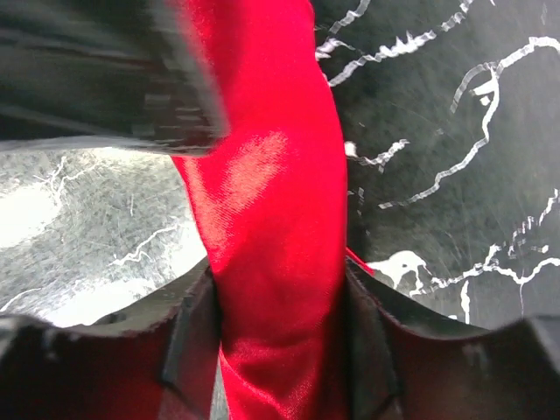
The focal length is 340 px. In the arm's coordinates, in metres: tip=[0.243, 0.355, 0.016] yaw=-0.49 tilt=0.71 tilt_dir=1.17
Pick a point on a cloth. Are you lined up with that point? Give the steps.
Cloth: at (267, 194)
Where the gripper would land if lowered straight down: (279, 258)
Error right in the image: about 0.000 m
Error up in the image: about 0.033 m
Image right, in the arm's axes = (cos(yaw), sin(yaw)) = (cos(-0.49), sin(-0.49)) = (0.882, -0.471)
Image up, in the arm's axes = (-sin(yaw), cos(yaw)) = (0.471, 0.882)
Move = error right * image right + error up * image up = 0.000 * (0.882, -0.471) + 0.033 * (0.471, 0.882) = (0.016, 0.029) m
New position = tip + move = (0.243, 0.355) + (0.016, 0.029) = (0.259, 0.384) m
Distance to move = sqrt(0.016^2 + 0.029^2) = 0.033 m
Lined up (within 0.02 m)? 0.033 >= 0.02, so no
